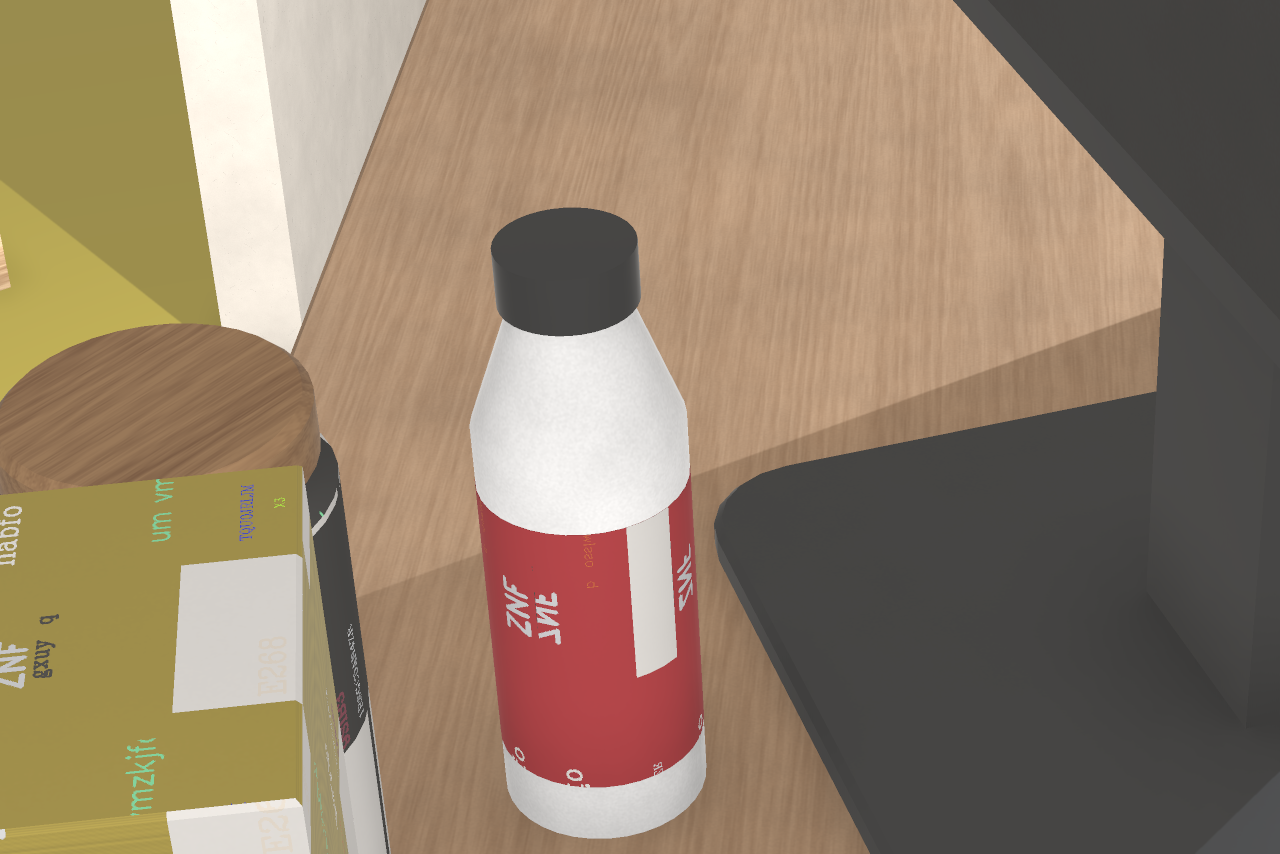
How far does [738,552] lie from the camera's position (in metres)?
0.716

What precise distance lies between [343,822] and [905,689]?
0.262m

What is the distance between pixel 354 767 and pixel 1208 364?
0.676 ft

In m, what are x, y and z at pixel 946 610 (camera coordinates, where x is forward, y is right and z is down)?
(0.691, 0.073, 0.044)

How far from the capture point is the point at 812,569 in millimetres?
708

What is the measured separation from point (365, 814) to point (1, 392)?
1.972 m

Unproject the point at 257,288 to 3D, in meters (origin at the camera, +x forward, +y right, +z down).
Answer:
(2.469, -0.327, -0.119)

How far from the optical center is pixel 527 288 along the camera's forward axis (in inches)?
22.75

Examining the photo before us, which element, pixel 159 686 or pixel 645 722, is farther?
pixel 645 722

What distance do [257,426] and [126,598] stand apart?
0.143 metres

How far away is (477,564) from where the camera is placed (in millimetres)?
735

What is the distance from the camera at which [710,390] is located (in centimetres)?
79.7

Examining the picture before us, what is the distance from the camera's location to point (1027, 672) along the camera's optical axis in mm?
670

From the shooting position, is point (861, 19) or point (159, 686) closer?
point (159, 686)

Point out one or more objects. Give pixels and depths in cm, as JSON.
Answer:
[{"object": "bottle", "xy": [587, 536], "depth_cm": 59.9}]

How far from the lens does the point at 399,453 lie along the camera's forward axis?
0.779 metres

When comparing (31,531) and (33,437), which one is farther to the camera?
(33,437)

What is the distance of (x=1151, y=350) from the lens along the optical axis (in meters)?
0.802
